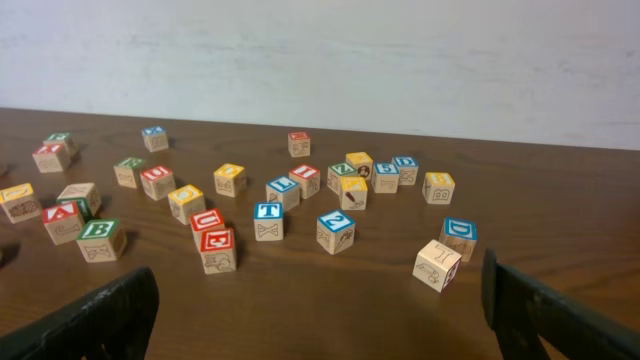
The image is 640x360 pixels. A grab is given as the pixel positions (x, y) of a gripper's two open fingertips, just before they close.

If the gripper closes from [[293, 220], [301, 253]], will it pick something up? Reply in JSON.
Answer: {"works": false, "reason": "slips"}

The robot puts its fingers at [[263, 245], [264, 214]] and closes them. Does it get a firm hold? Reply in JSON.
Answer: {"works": true}

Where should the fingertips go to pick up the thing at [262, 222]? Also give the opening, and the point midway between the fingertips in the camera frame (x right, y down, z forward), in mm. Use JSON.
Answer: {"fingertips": [[246, 229], [292, 227]], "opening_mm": 52, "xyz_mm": [-53, 55, 362]}

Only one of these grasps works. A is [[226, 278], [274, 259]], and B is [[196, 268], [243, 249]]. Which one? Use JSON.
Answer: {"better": "B", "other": "slips"}

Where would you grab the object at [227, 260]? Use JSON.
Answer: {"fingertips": [[187, 257], [242, 239]]}

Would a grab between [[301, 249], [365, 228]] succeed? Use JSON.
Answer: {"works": true}

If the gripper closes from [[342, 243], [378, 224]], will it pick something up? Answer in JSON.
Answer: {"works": false, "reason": "finger_hits_object"}

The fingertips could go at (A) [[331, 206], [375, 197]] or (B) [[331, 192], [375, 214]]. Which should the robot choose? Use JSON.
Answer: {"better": "A", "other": "finger_hits_object"}

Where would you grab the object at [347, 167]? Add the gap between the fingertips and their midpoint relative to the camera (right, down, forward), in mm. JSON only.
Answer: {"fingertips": [[325, 178], [372, 207]], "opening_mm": 86, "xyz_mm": [40, 18, 427]}

